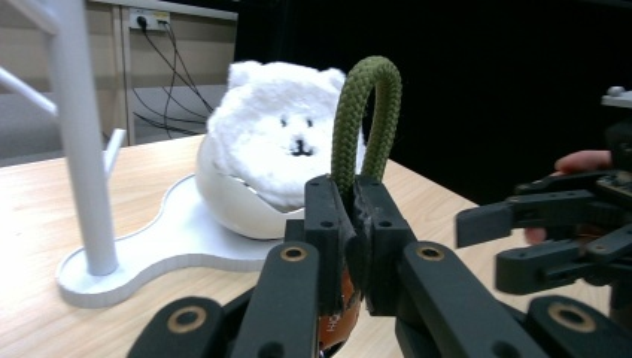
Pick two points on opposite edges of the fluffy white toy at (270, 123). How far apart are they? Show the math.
Real size ≈ 11.9 cm
Endpoints: (259, 194), (280, 63)
Size in pixels = √((280 − 259)² + (194 − 63)²) = 133 px
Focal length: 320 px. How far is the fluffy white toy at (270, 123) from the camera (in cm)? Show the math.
Distance = focal length × real size ÷ size in pixels = 320 × 11.9 ÷ 133 = 28.6 cm
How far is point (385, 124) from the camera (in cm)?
11.8
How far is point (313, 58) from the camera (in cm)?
128.5
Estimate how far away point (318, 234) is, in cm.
7.9
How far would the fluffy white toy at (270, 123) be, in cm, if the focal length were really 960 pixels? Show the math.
Distance = focal length × real size ÷ size in pixels = 960 × 11.9 ÷ 133 = 85.9 cm
